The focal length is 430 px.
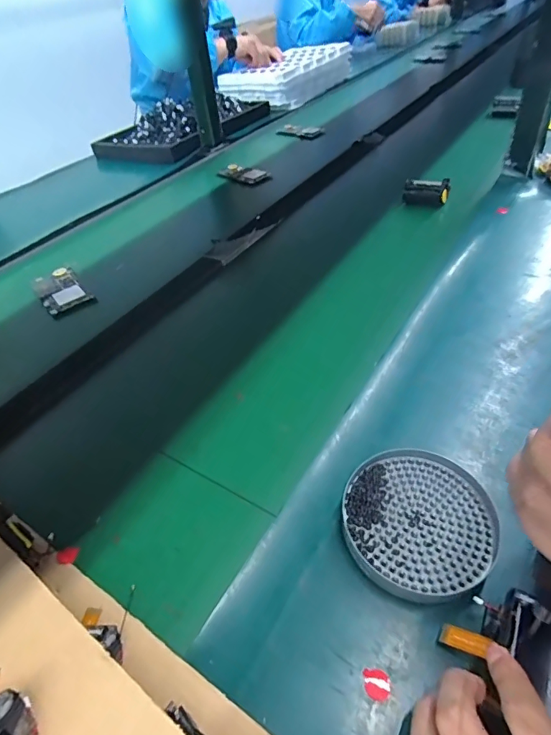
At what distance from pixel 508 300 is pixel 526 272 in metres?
0.070

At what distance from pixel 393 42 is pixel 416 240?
5.701ft

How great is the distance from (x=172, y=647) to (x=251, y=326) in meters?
0.519

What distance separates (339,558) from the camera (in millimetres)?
330

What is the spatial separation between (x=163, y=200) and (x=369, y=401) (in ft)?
2.334

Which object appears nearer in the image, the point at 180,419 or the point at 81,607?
the point at 81,607

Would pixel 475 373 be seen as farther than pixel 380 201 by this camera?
No

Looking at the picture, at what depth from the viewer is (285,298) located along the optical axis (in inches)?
36.20

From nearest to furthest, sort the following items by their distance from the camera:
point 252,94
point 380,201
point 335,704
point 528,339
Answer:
point 335,704
point 528,339
point 380,201
point 252,94

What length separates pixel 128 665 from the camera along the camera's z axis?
28.6 centimetres

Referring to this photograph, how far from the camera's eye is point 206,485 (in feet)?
1.288

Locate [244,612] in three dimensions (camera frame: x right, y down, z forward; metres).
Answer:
(-0.022, 0.170, 0.299)

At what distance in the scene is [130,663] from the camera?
0.287 metres

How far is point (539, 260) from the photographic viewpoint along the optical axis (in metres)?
0.583

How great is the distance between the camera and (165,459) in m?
0.414

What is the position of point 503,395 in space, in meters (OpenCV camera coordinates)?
(0.226, 0.027, 0.428)

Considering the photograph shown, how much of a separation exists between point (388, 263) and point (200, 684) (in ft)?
2.124

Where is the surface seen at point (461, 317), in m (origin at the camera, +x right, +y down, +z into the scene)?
(0.222, -0.060, 0.514)

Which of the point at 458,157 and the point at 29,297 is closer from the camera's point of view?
the point at 29,297

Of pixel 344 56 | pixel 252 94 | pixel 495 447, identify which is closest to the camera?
pixel 495 447

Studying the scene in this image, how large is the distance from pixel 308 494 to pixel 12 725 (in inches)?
9.12

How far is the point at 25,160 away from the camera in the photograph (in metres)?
2.356

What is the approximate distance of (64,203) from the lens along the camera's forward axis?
1.100m
